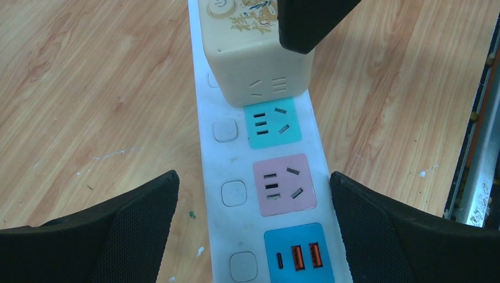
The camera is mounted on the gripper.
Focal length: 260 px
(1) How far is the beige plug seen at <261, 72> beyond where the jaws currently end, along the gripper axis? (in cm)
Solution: Around 3.4 centimetres forward.
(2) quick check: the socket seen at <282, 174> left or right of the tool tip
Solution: I'd say right.
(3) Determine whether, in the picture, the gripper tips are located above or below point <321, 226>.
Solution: The gripper tips appear above point <321, 226> in the picture.
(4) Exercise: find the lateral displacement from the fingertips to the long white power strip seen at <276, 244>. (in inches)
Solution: Looks like 0.5 inches to the right.
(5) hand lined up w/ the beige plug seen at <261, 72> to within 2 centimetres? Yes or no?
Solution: no
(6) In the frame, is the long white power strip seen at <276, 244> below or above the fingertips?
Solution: The long white power strip seen at <276, 244> appears below the fingertips in the frame.
